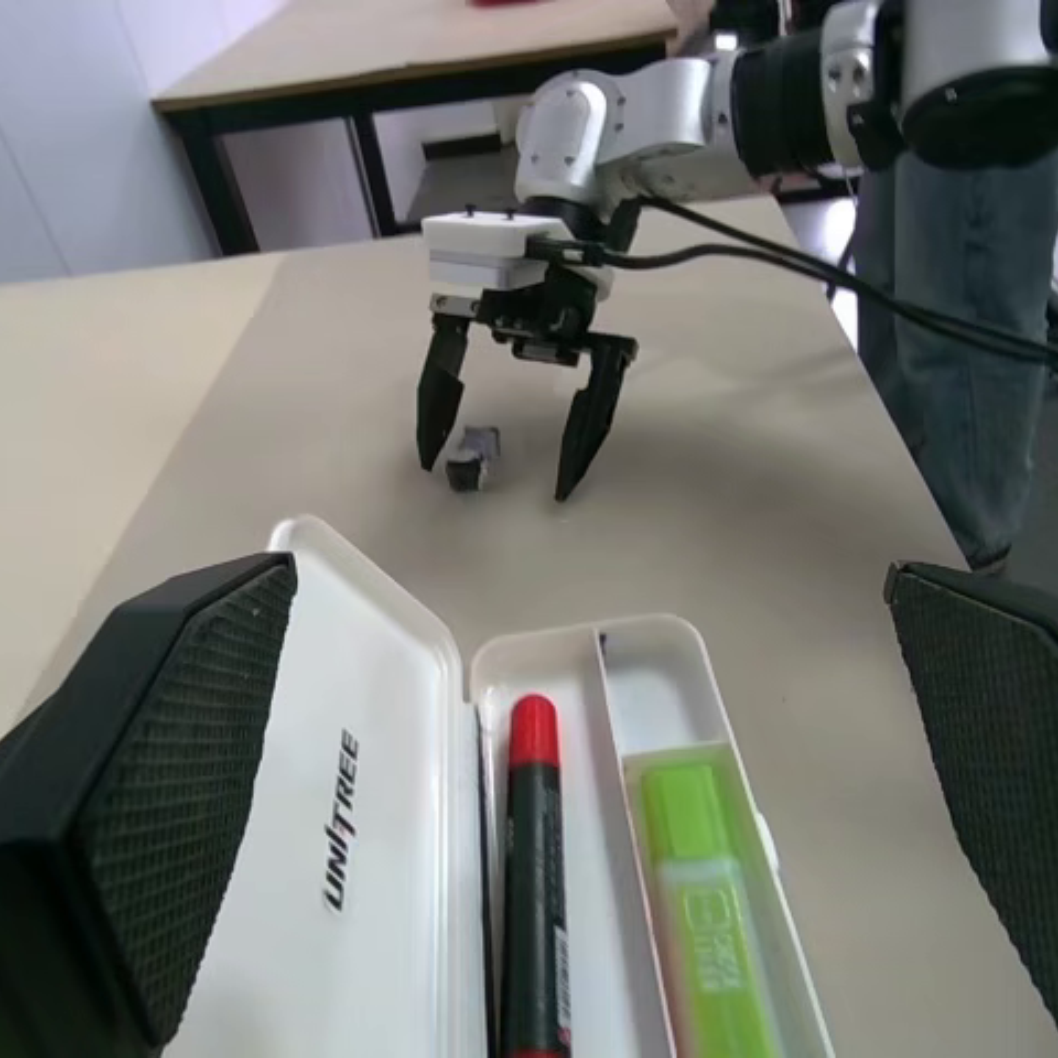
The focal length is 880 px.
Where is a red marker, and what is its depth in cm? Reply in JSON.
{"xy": [532, 942], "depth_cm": 23.2}
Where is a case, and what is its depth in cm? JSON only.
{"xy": [351, 946], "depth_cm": 20.7}
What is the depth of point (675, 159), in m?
0.369
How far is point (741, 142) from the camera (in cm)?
35.3
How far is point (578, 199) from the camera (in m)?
0.385
